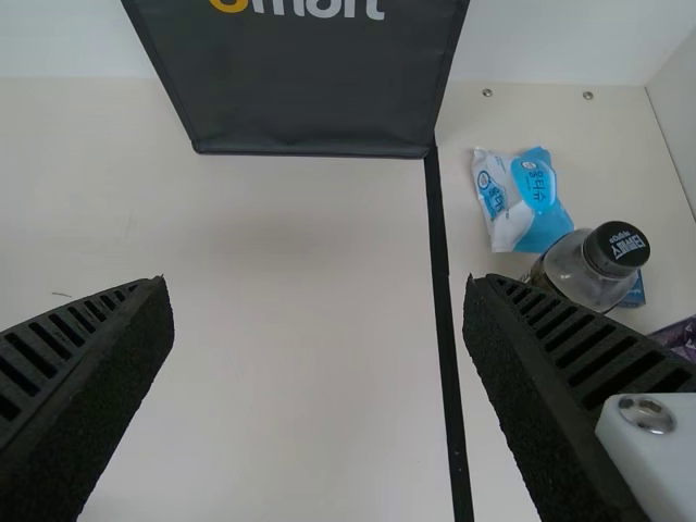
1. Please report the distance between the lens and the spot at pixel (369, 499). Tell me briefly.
The camera is 381 mm from the spot at pixel (369, 499).
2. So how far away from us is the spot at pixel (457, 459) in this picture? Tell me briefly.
Around 396 mm.
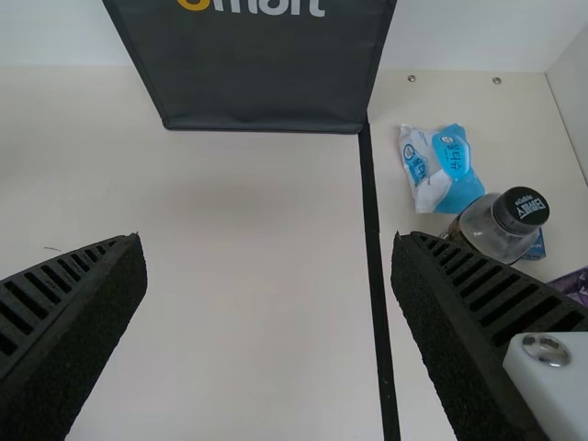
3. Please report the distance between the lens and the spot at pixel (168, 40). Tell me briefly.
The camera is 407 mm from the spot at pixel (168, 40).
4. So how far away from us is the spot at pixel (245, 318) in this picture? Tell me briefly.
Around 425 mm.
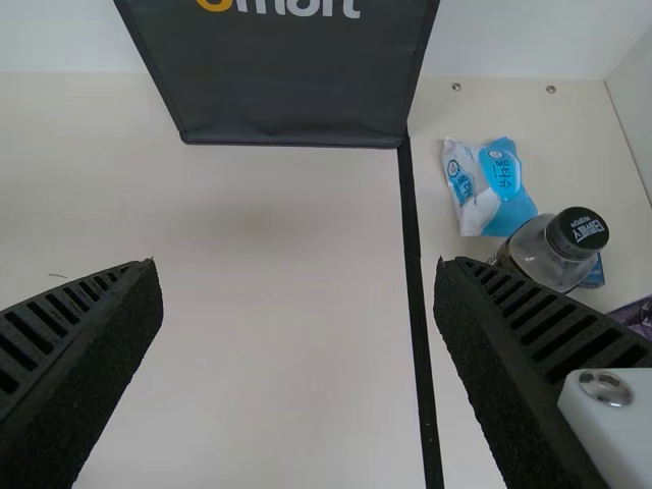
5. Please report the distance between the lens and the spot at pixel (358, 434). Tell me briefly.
The camera is 393 mm from the spot at pixel (358, 434).
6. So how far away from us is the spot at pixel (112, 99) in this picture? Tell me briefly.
Around 569 mm.
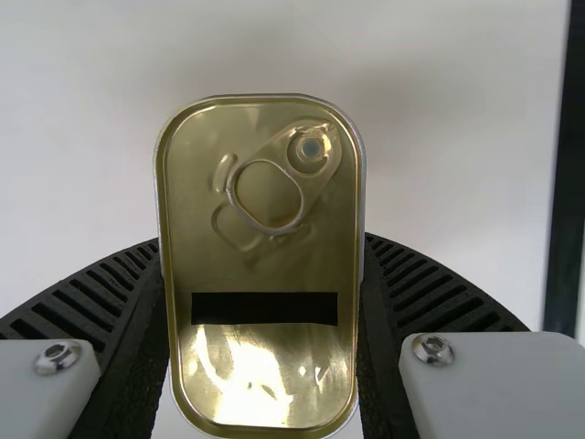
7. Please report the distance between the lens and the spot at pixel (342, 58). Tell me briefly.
The camera is 193 mm from the spot at pixel (342, 58).
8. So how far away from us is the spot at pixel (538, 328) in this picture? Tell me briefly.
Around 191 mm.
